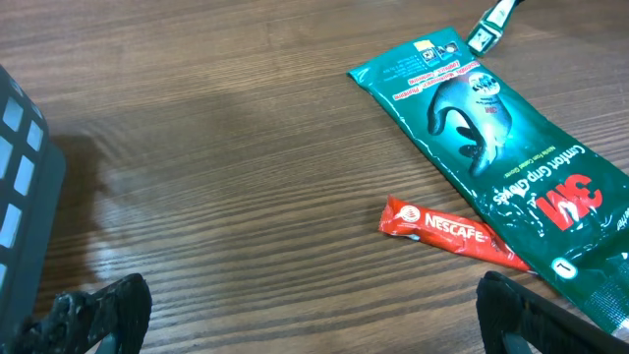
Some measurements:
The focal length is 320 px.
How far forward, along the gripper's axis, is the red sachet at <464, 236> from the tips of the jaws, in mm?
129 millimetres.
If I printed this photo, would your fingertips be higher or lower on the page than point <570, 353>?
Higher.
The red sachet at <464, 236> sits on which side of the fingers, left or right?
Right.
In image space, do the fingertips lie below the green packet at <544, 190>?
Yep.
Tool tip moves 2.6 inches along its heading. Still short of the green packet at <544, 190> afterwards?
Yep.
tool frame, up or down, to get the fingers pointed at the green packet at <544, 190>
Down.
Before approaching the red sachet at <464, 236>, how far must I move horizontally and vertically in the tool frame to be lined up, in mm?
115 millimetres to the right, 76 millimetres down.
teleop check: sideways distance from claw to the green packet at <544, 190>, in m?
0.190 metres to the right.
